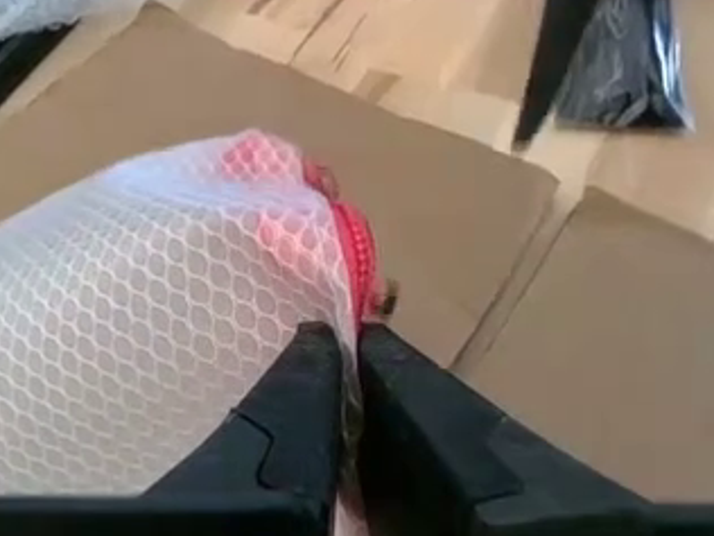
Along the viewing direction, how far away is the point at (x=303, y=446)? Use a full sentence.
The depth at the point at (x=303, y=446) is 2.8 inches.
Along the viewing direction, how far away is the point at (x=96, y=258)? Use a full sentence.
The depth at the point at (x=96, y=258) is 4.8 inches.
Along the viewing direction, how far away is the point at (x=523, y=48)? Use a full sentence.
The depth at the point at (x=523, y=48) is 15.4 inches.
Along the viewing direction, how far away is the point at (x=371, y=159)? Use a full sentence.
The depth at the point at (x=371, y=159) is 13.8 inches.
